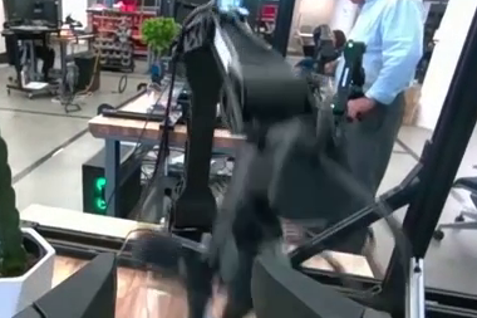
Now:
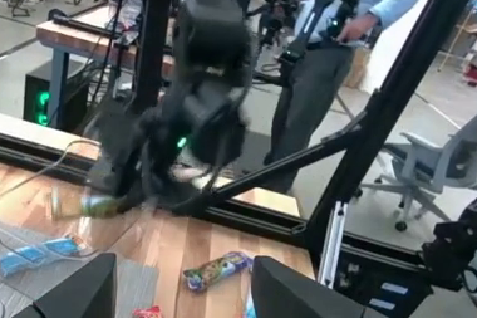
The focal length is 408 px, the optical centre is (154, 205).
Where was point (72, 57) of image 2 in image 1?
[122, 143]
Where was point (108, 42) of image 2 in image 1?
[154, 125]
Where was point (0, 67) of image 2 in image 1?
[58, 159]
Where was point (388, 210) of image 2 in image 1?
out of view
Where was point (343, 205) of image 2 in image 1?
[418, 260]
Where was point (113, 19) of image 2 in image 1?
[156, 103]
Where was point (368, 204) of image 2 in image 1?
[453, 245]
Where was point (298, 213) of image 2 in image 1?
[371, 273]
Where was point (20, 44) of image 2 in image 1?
[74, 136]
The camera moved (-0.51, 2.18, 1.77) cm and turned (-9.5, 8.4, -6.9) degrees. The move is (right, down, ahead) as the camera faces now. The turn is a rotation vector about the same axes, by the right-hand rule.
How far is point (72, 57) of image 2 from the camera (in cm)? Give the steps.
Match in image 1: (122, 143)
Lens distortion: small
With the camera's turn undone = (122, 143) rotated by (9.5, -8.4, 6.9) degrees = (71, 62)
Disparity in y = 62 - 57 = 5 px, too small to triangulate
Estimated depth ≈ 183.9 cm
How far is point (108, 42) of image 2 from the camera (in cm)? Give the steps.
Match in image 1: (154, 125)
Lens distortion: small
With the camera's turn undone = (154, 125) rotated by (9.5, -8.4, 6.9) degrees = (107, 48)
Disparity in y = 48 - 42 = 6 px, too small to triangulate
Estimated depth ≈ 170.3 cm
